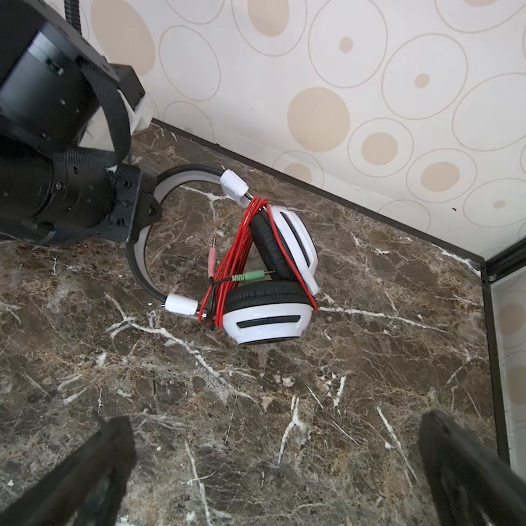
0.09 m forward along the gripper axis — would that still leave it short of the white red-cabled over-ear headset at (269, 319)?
yes
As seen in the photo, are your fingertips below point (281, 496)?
no
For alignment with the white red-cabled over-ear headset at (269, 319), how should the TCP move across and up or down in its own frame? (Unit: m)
0.007 m to the left; 0.092 m down
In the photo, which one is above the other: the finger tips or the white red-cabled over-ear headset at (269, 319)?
the white red-cabled over-ear headset at (269, 319)
